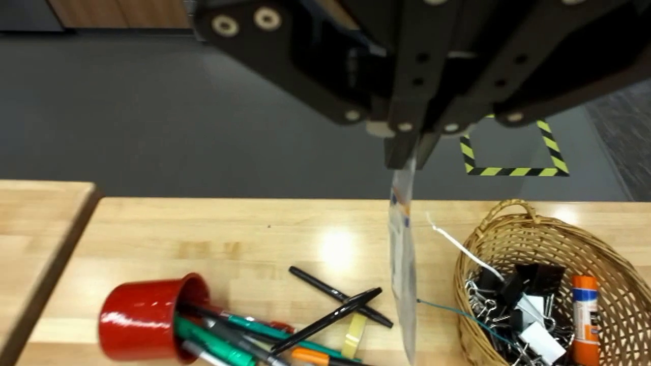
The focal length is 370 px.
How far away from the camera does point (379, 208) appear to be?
51.5 cm

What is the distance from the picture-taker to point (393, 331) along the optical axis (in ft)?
1.371

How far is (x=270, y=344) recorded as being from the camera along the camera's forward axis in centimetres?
39.4

